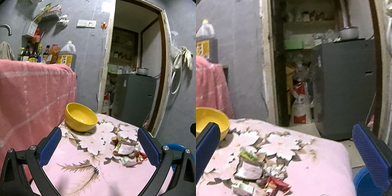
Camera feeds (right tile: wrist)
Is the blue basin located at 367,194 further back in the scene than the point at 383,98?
no
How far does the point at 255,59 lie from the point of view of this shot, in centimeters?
Estimated at 78.9 centimeters.
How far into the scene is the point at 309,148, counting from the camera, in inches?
Estimated at 16.1 inches.
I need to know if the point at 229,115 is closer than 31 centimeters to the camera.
no
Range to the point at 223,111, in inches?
I'd estimate 26.6 inches.
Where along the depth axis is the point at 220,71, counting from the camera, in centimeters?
About 67.1 centimeters from the camera.
